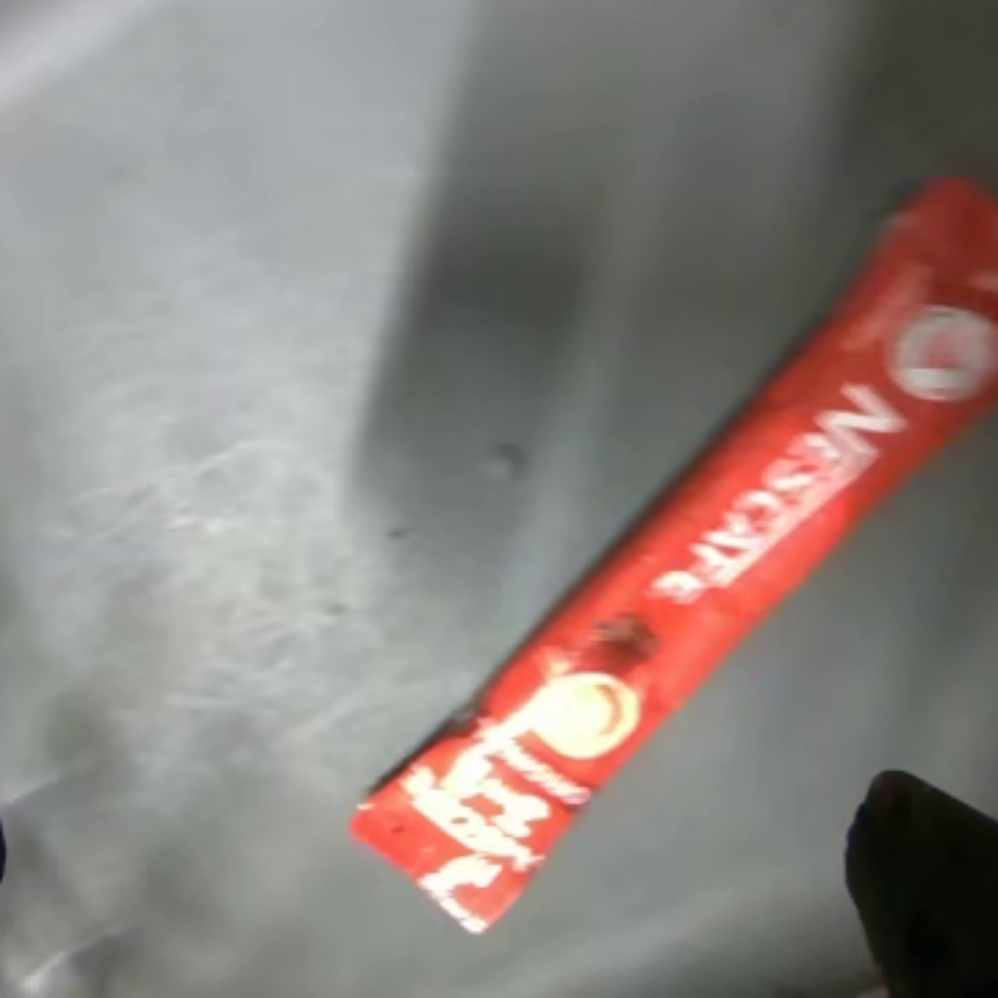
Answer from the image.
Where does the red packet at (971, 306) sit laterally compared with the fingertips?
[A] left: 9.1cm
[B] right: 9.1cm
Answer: B
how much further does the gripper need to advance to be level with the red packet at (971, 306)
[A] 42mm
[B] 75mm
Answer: B
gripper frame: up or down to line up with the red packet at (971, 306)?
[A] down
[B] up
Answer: B
